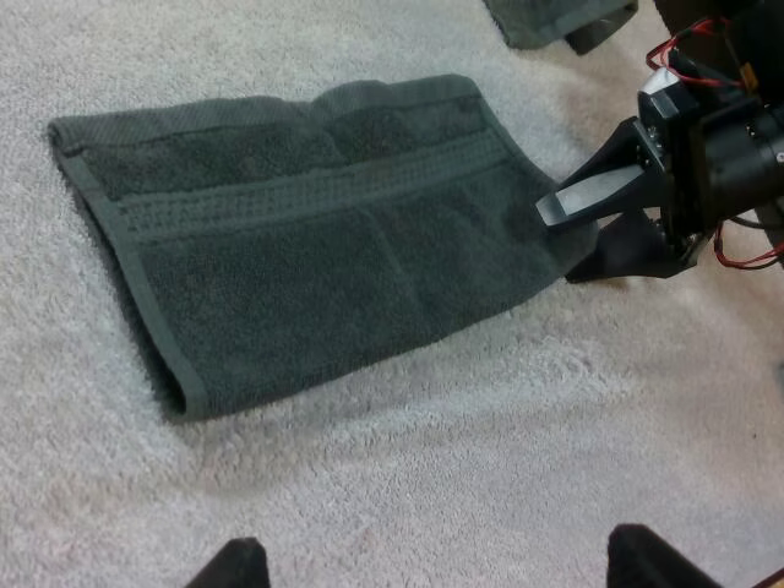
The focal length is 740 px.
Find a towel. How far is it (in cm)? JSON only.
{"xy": [298, 244], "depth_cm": 34.3}
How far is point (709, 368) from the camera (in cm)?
48.7
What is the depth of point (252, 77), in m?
0.367
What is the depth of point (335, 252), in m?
0.352
